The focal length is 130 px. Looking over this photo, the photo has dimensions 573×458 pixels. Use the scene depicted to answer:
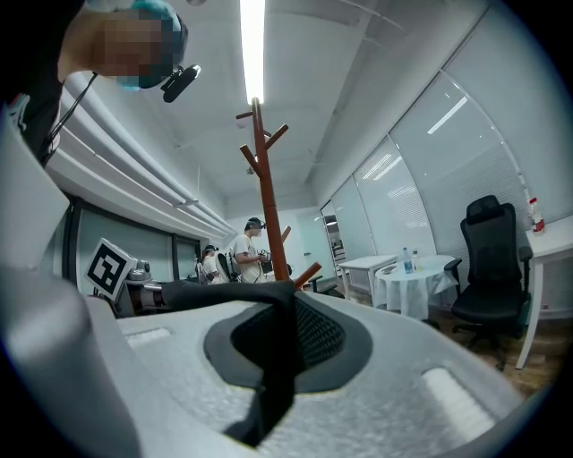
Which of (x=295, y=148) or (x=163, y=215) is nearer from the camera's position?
(x=163, y=215)

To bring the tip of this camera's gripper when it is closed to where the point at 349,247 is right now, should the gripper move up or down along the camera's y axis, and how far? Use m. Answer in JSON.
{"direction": "down", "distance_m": 0.471}

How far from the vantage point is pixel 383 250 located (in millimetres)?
2019

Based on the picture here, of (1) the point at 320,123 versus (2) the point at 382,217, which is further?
(1) the point at 320,123

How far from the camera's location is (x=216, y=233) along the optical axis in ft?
10.967

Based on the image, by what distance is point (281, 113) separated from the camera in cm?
203.0

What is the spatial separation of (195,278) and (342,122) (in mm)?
4662

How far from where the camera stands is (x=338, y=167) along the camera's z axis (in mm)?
2965

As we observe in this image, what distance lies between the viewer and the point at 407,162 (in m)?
1.333

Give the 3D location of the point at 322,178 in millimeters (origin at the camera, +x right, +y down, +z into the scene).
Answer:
(1012, -1421, 3886)

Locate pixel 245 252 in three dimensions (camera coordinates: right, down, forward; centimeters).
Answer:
(-50.8, 31.8, 153.2)

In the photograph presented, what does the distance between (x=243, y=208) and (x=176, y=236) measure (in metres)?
2.403

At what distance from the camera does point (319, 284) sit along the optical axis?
402.6cm

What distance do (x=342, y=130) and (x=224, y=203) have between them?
12.926 ft

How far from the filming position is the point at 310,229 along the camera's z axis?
4446 millimetres

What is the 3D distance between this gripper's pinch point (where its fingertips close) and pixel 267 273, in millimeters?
3177

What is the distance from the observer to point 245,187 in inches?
158.07

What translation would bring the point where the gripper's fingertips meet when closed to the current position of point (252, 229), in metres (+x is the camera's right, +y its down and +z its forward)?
(-0.480, -0.003, 1.637)

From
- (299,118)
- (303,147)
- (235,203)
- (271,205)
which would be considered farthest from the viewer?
(235,203)

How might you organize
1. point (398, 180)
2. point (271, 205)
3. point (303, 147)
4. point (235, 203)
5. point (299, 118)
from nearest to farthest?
point (271, 205), point (398, 180), point (299, 118), point (303, 147), point (235, 203)

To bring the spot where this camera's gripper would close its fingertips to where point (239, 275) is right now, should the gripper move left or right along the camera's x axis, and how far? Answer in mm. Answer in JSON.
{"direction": "left", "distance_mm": 625}

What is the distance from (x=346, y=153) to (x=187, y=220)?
3.422m

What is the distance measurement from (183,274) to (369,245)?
3.726 metres

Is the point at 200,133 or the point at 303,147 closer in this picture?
the point at 200,133

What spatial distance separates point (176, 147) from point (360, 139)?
3.293 m

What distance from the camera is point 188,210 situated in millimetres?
1834

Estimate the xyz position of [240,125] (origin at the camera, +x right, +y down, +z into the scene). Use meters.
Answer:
(-0.823, -1.695, 1.919)
